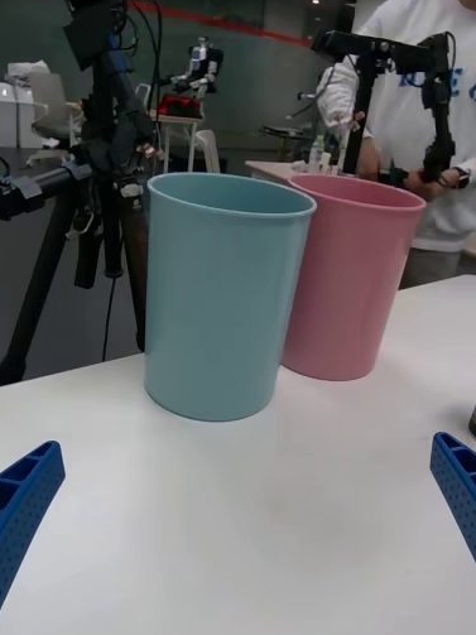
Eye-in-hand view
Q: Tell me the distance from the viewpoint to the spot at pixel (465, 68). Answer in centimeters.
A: Looks like 103.2 centimeters.
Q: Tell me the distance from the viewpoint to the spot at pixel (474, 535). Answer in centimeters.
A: Looks like 12.3 centimeters.
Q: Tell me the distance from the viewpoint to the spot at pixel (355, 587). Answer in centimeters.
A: Looks like 34.5 centimeters.
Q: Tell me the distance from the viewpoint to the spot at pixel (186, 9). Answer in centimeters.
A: Looks like 457.0 centimeters.
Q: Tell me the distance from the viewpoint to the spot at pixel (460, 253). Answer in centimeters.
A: Looks like 126.5 centimeters.
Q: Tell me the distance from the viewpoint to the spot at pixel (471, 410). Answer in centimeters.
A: Looks like 56.5 centimeters.
